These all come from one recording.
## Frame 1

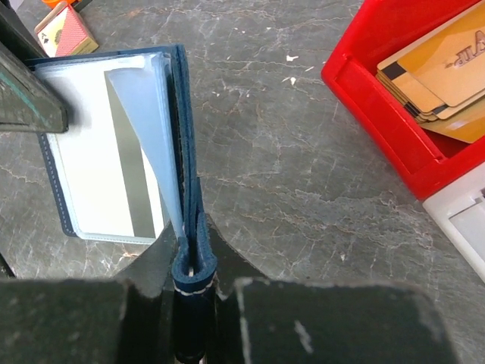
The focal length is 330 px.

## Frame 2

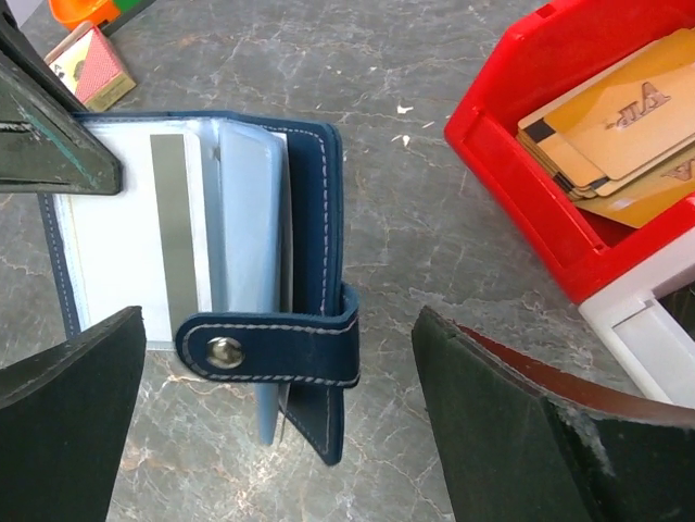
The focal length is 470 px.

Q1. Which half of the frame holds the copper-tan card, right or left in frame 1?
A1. right

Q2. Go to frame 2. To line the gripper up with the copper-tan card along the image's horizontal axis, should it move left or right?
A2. right

